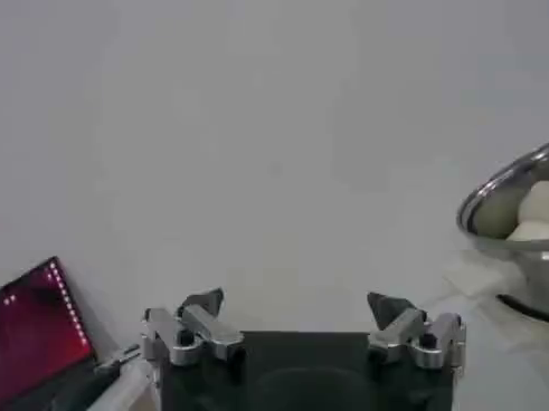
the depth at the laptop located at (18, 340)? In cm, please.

86.6

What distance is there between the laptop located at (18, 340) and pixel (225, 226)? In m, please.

0.580

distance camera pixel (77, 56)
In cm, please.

78.1

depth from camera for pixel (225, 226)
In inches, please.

30.0

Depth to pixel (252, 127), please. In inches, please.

28.4

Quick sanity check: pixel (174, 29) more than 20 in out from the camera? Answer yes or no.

yes

